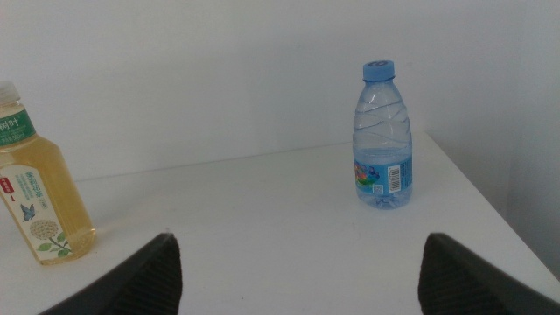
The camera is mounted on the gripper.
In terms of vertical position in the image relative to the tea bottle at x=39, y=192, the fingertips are further down.
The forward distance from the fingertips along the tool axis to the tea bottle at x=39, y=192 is 28.2 centimetres.
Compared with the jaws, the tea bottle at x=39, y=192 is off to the left.
